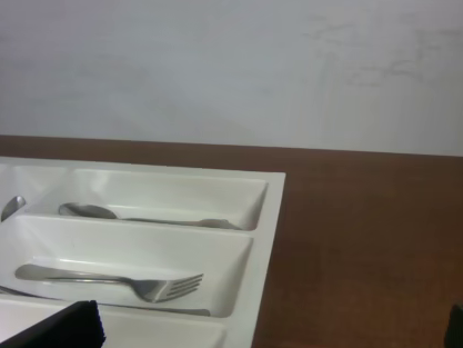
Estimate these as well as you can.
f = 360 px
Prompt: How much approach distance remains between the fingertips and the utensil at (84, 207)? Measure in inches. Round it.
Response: Approximately 12 in.

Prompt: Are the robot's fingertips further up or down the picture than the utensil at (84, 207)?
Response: In the picture, the robot's fingertips appear further down.

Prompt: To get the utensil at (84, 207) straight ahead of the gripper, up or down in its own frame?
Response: The gripper should go down.

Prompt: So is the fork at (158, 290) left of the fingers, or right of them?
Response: Left, no doubt.

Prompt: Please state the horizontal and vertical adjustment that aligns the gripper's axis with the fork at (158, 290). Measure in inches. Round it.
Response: Move 4 in to the left and 6 in down.

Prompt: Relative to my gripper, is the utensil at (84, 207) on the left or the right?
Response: Hmm, left.

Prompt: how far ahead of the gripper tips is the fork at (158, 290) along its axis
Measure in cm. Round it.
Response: I'd say 19 cm.

